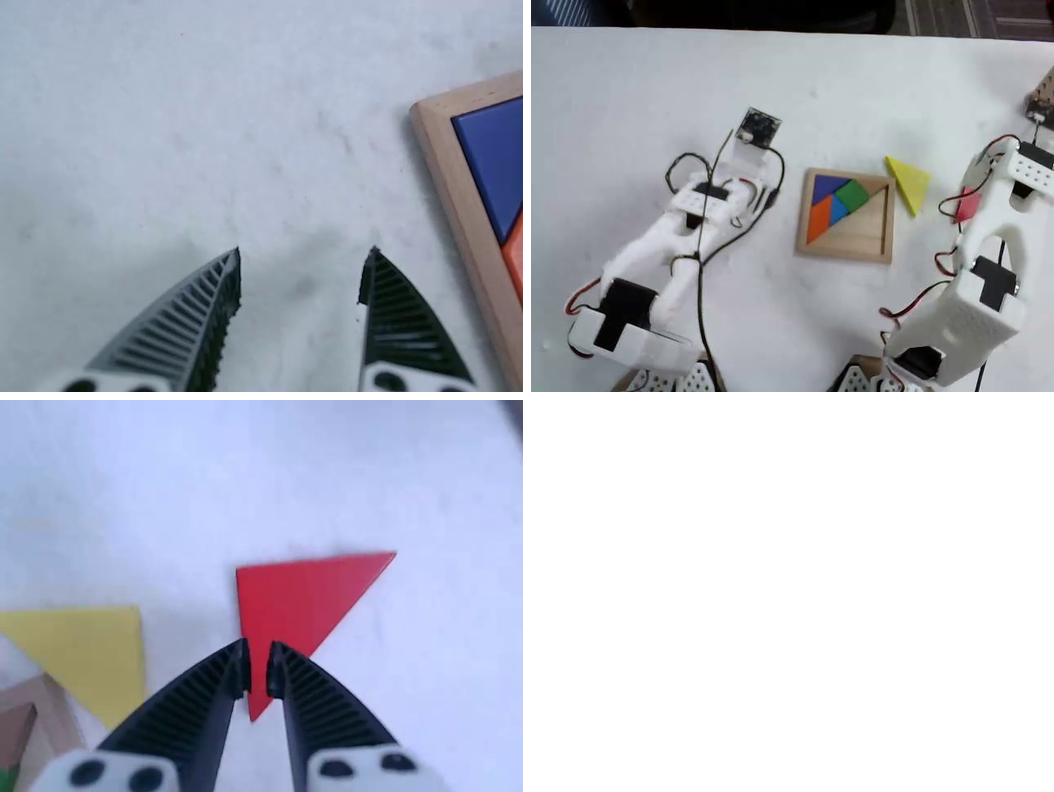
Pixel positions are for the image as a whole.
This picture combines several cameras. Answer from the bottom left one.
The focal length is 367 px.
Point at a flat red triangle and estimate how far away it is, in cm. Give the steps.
Location: (303, 596)
Edges: (242, 566), (326, 638)
Span in pixels = √((326 - 242)² + (638 - 566)²) = 111 px
Physical span ≈ 5.0 cm
Depth = focal length · physical span / span in pixels = 367 · 5.0 / 111 = 16.5 cm
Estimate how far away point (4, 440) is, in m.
0.16
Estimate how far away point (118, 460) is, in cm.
16.1
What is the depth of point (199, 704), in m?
0.10
